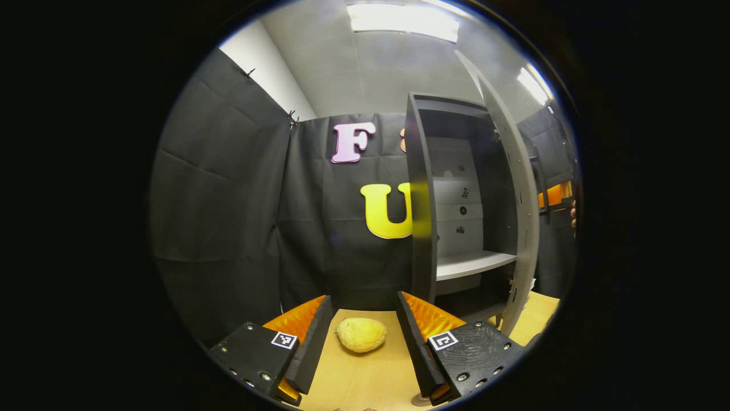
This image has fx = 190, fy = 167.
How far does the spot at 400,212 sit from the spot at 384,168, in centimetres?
32.5 cm.
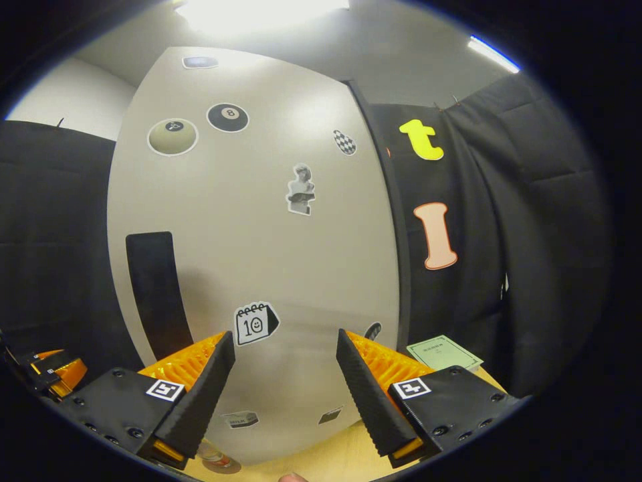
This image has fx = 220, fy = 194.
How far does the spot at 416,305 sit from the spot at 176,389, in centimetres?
84.1 cm.
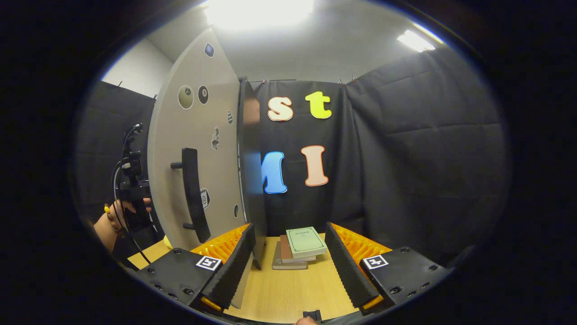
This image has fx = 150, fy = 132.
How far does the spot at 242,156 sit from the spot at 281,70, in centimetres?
125.0 cm.
